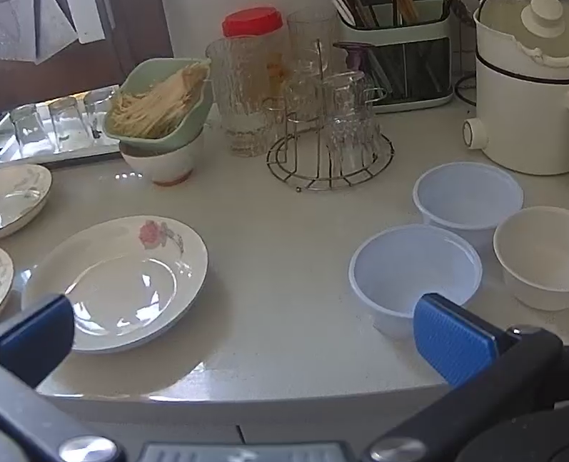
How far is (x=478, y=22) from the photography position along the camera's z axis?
1.841 ft

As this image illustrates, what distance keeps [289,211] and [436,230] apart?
19.5 centimetres

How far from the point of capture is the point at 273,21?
2.408ft

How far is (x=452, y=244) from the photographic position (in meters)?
0.48

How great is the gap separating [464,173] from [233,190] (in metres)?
0.29

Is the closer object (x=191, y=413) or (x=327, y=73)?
(x=191, y=413)

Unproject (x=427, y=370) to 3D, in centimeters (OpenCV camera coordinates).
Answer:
(12.0, 11.8, 42.4)

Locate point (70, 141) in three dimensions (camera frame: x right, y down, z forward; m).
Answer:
(-0.356, -0.145, 0.820)

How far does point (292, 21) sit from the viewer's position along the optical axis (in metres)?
0.73

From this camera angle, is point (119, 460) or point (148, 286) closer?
point (119, 460)

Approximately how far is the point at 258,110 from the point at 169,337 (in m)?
0.36

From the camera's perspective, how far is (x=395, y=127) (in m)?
0.75

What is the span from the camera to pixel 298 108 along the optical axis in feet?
2.26

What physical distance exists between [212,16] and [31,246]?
18.03 inches

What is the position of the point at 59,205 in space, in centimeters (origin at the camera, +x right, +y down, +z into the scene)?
(-31.7, -3.2, 70.1)

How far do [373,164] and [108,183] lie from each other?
0.37 meters

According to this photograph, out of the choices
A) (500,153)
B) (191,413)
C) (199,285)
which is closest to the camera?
(191,413)

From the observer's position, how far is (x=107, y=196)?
70.2 cm

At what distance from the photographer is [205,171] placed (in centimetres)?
72.0

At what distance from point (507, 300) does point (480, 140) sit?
248mm

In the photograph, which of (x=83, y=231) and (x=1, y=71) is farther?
(x=1, y=71)

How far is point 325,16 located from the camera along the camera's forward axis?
735 mm

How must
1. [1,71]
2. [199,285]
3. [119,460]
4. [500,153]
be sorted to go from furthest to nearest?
[1,71]
[500,153]
[199,285]
[119,460]
